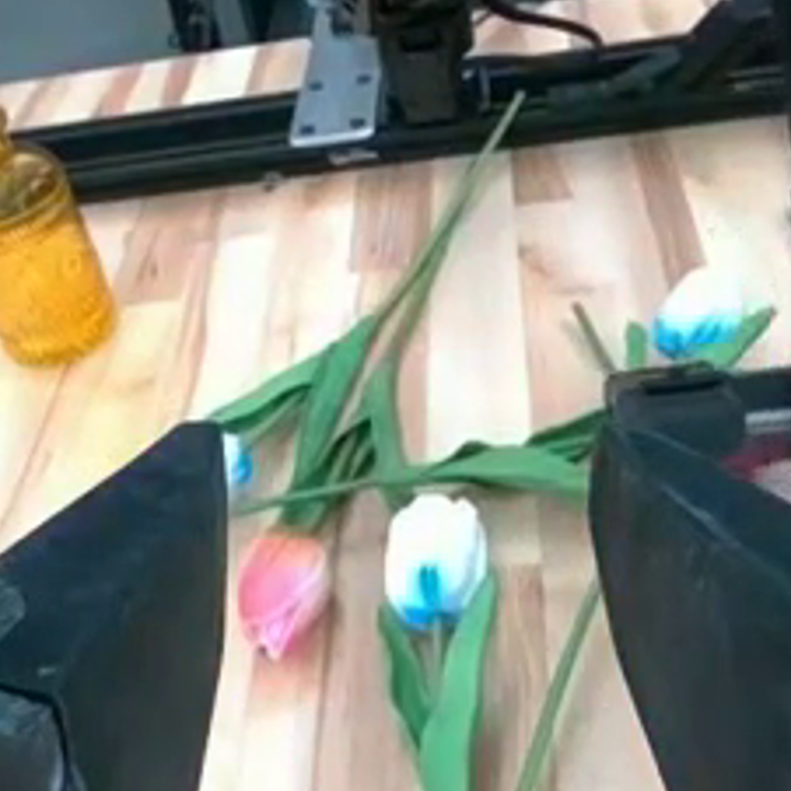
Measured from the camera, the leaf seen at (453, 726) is 0.355 meters away.
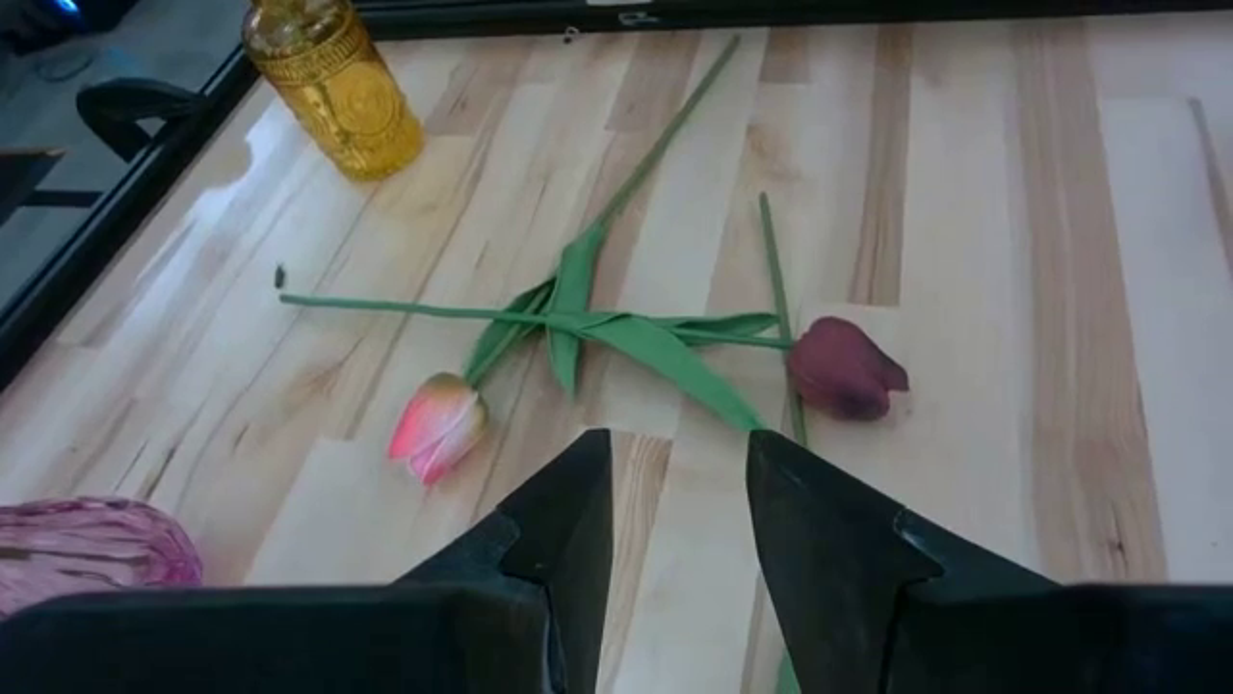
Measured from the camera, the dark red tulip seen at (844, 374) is 0.243 meters away.
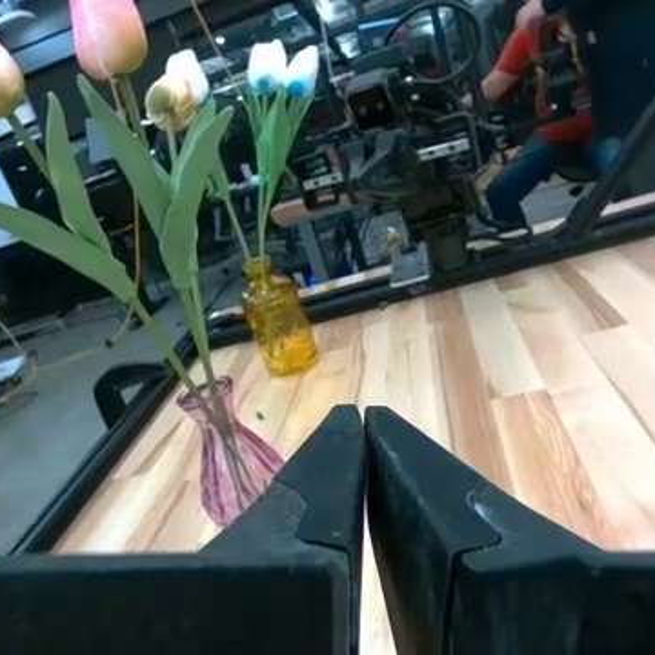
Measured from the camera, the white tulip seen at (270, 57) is 0.577 meters away.
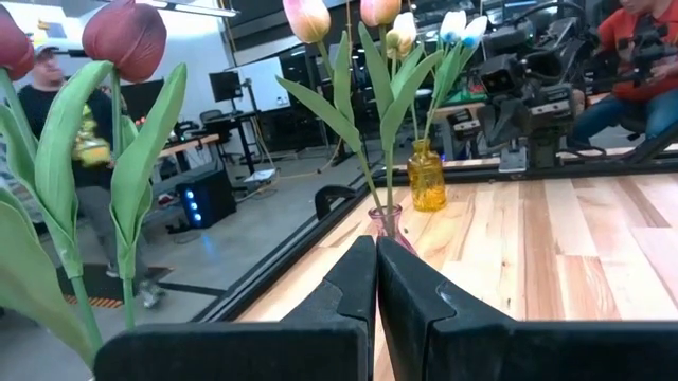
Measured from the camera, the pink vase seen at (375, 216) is 0.376 meters away.
